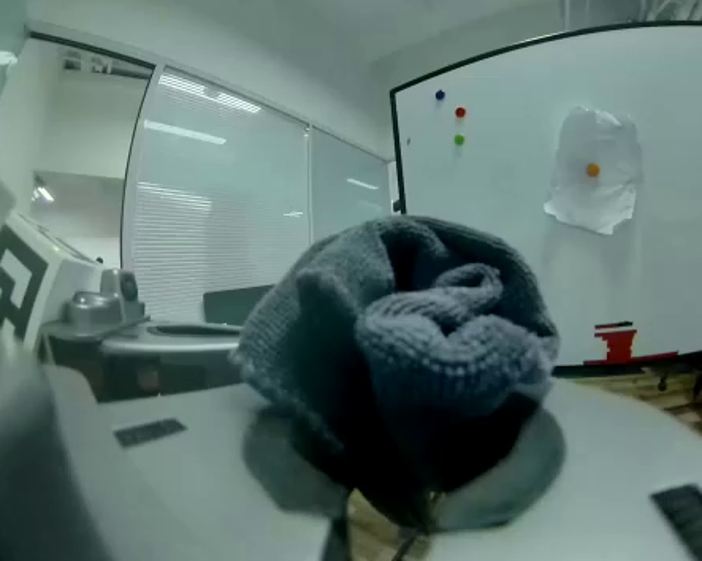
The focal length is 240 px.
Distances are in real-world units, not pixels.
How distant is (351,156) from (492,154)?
2.181 meters

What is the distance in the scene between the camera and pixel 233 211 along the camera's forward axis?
1.579m

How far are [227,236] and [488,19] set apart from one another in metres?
3.428

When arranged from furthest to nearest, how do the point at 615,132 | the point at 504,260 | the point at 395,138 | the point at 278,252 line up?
the point at 278,252, the point at 395,138, the point at 615,132, the point at 504,260

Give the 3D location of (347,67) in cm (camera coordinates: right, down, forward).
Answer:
(-16.2, -244.6, 215.1)

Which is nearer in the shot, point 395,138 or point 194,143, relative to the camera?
point 395,138

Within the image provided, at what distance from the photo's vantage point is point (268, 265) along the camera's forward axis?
179.6 cm

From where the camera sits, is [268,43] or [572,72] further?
[268,43]

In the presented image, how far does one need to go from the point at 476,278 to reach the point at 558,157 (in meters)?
0.593

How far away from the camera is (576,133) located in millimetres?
326

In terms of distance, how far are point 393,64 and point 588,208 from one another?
323.9 cm

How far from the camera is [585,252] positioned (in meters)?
0.375

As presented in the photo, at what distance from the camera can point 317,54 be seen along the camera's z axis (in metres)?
1.847

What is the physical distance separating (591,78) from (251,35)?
2369mm

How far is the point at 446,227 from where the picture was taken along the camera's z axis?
0.081 m

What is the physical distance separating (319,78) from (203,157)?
1.476 metres

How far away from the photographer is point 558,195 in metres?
0.393

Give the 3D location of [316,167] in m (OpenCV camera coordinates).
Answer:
(-0.350, -1.018, 2.054)

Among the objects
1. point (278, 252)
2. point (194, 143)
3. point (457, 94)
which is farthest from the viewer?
point (278, 252)

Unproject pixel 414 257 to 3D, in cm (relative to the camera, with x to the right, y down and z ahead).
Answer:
(2.2, -0.8, 8.3)

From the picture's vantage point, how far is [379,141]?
2698 millimetres

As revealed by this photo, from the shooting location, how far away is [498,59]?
1.328ft

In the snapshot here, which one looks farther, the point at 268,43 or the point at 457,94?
the point at 268,43
